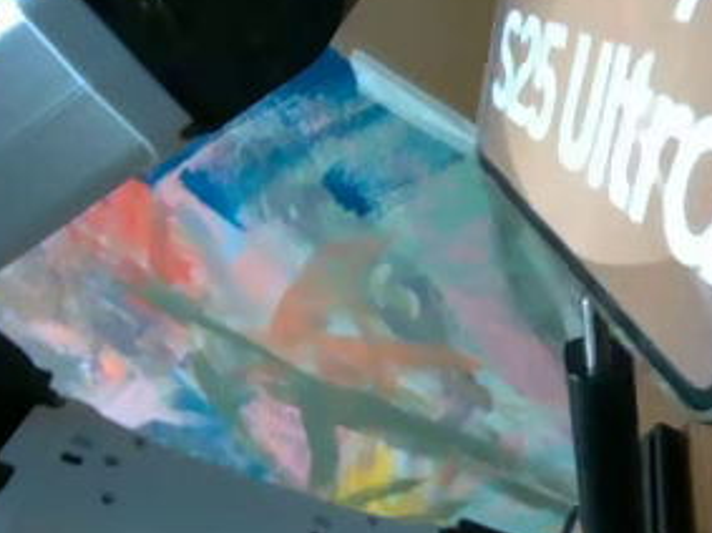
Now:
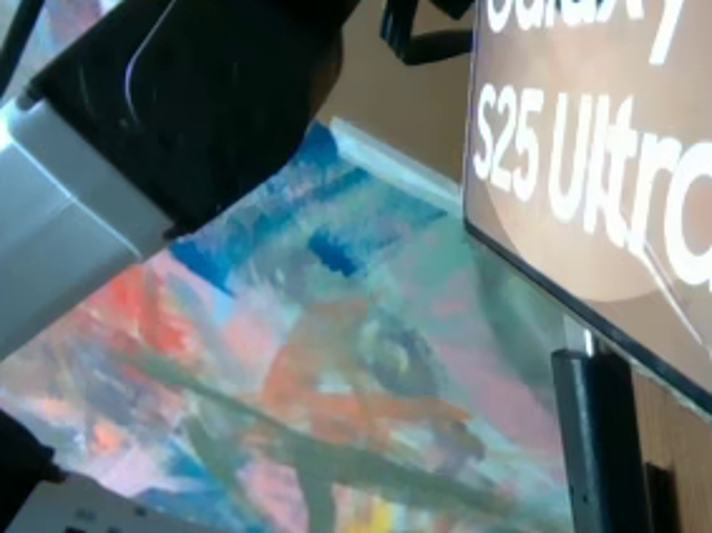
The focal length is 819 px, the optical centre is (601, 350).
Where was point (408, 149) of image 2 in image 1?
[428, 86]
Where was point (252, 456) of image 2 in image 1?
[257, 394]
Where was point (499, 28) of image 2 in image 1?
moved
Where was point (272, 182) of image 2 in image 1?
[288, 112]
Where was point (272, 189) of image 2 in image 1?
[288, 122]
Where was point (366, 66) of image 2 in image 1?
out of view
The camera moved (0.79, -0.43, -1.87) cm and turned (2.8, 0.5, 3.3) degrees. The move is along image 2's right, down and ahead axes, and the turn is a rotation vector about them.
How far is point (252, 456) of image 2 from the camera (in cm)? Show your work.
Match in image 1: (257, 394)
Lens distortion: small
Without the rotation = (257, 394) rotated by (-2.8, -0.5, -3.3) degrees = (251, 455)
Disparity in x = 251 - 252 = -1 px, too small to triangulate
Estimated depth ≈ 114.6 cm
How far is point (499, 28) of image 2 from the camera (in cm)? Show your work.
Match in image 1: it moved, so can't triangulate
Estimated depth ≈ 10.2 cm
